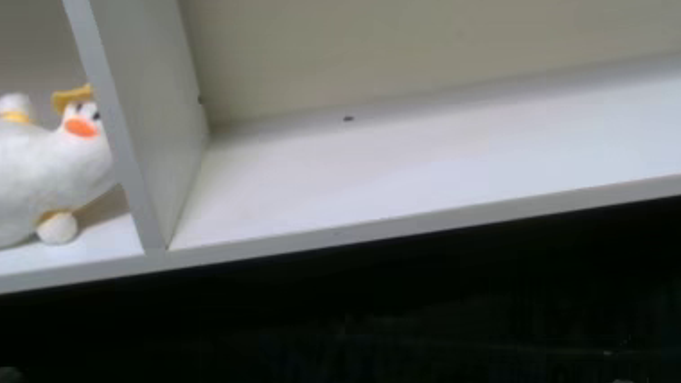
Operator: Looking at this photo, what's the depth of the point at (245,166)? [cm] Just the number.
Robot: 39.8
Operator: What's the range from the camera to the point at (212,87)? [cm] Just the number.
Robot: 46.7
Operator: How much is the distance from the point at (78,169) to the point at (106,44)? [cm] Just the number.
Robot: 8.7
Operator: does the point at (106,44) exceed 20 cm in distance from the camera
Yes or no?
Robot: yes
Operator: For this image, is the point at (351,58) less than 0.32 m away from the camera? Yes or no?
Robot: no
